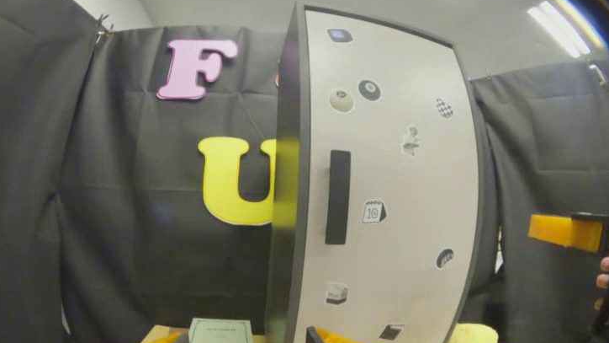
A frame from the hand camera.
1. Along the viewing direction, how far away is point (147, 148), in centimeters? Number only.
80.7
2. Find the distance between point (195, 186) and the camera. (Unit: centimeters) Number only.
82.3
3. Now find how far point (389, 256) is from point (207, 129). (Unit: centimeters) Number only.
75.0
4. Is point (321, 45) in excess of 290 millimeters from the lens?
Yes.
